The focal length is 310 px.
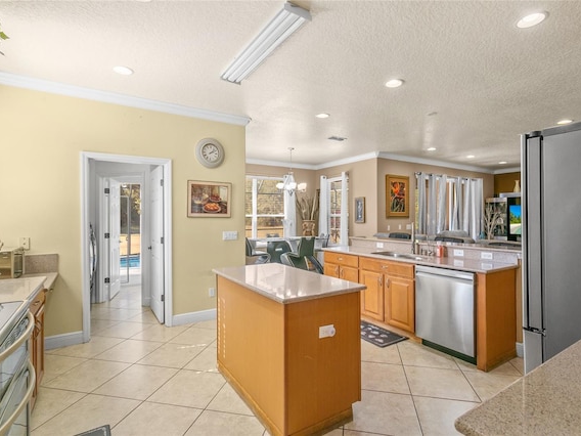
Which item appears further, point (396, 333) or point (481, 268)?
point (396, 333)

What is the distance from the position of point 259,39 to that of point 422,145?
175 inches

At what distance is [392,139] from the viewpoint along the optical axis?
5358 mm

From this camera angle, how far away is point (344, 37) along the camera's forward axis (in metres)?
2.28

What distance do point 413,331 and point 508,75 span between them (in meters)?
2.68

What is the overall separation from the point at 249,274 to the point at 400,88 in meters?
2.41

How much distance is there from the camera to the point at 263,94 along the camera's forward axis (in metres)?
3.38

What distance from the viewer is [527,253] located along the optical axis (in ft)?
6.27

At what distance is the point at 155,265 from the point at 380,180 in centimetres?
452

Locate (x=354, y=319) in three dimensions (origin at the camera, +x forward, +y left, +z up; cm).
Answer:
(207, -42, -67)

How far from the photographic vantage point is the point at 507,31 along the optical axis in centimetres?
218

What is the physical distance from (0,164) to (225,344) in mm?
2735

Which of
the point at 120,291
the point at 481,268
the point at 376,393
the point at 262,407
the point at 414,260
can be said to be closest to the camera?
the point at 262,407

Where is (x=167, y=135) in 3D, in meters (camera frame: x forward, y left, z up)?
(3.75, 1.48, 0.99)

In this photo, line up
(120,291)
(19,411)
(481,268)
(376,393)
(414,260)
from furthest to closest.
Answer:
(120,291)
(414,260)
(481,268)
(376,393)
(19,411)

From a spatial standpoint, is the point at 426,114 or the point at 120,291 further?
the point at 120,291

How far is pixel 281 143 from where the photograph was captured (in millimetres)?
5712

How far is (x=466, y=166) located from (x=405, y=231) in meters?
2.74

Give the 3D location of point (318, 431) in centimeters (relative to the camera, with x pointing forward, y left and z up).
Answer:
(193, -17, -132)

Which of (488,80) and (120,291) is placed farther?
(120,291)

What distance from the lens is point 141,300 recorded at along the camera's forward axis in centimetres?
497

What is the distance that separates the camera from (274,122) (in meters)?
4.39

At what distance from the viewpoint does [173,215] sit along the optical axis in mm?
3790
